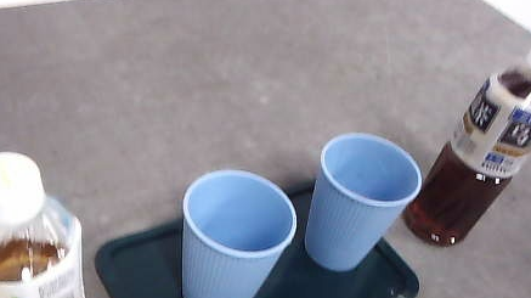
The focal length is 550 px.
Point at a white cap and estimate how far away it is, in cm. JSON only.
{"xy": [5, 181], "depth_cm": 27.3}
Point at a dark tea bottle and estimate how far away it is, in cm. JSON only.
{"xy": [509, 116], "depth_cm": 45.4}
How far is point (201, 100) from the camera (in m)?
0.661
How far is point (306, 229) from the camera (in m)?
0.514
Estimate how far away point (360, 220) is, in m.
0.450
